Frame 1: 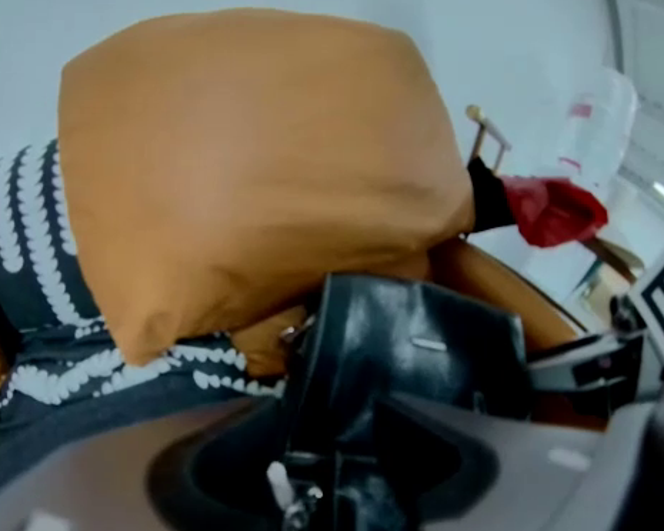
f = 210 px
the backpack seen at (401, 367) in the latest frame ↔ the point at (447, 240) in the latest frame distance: 11 inches
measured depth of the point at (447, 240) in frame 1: 14 inches
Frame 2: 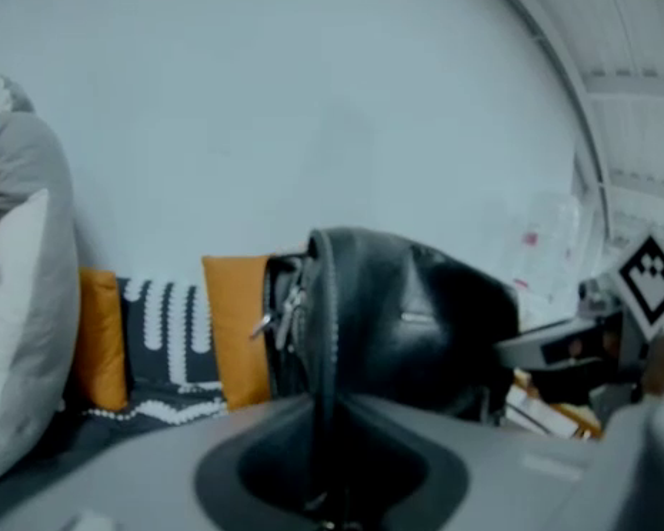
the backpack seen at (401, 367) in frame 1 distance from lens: 6 inches
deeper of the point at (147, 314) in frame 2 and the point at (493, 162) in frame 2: the point at (493, 162) in frame 2
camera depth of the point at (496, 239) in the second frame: 38 inches
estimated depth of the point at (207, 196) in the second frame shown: 19 inches
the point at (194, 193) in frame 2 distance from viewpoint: 19 inches
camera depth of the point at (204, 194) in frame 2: 19 inches
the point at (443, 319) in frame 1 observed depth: 7 inches
